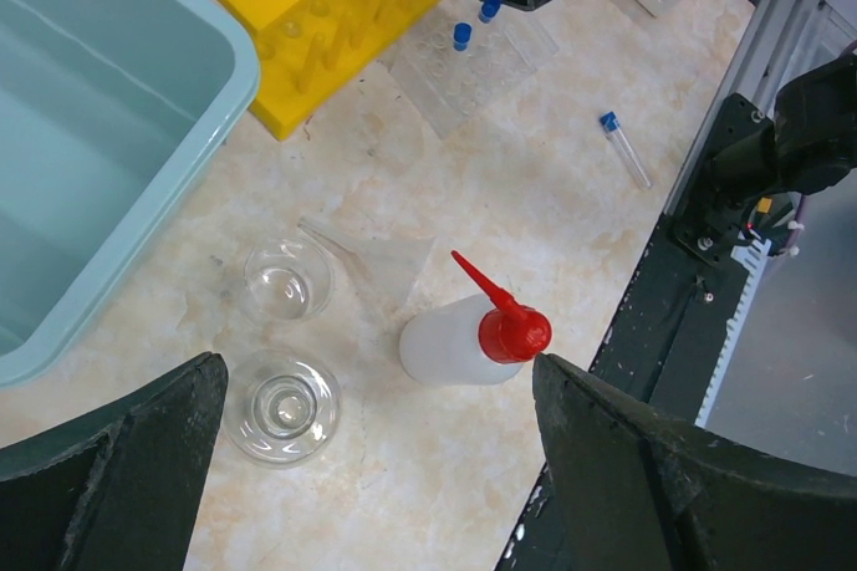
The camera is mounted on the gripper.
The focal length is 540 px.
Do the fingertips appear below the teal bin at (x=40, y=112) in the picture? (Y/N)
Y.
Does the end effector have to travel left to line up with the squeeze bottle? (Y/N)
N.
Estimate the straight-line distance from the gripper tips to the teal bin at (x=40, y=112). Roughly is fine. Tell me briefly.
Distance is 0.36 m.
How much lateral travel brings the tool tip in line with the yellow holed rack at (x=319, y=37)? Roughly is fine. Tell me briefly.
0.04 m to the left, roughly.
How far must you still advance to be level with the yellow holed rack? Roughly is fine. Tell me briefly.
The yellow holed rack: 0.29 m.
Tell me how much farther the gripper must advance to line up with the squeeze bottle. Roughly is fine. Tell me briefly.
Approximately 0.11 m.
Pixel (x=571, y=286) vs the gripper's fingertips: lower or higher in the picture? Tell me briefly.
Pixel (x=571, y=286) is higher in the picture.
